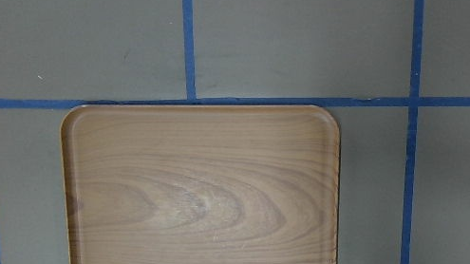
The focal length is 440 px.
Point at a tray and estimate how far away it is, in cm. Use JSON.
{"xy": [195, 200], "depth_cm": 50.5}
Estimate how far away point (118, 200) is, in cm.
50.8
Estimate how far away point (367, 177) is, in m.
0.493
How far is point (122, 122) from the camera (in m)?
0.492
